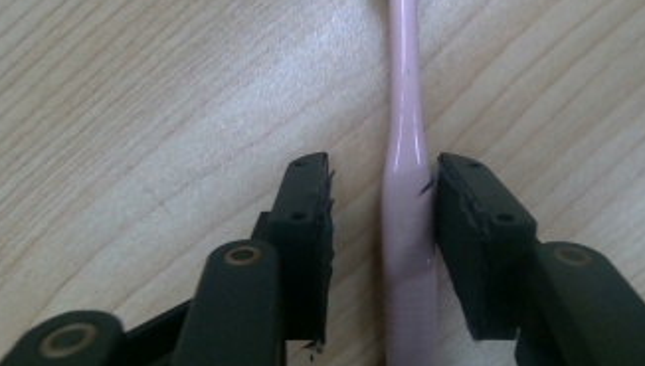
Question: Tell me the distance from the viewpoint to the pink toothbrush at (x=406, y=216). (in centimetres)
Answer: Its depth is about 9.6 cm.

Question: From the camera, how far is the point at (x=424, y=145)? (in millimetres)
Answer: Somewhere near 106 mm.

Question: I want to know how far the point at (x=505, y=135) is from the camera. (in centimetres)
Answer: I'd estimate 10.9 cm.

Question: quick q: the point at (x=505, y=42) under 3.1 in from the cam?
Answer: No

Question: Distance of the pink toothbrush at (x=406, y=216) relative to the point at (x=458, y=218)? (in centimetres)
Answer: Looks like 1.6 cm.

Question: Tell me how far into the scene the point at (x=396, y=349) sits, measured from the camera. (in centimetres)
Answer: It's roughly 10.8 cm from the lens.

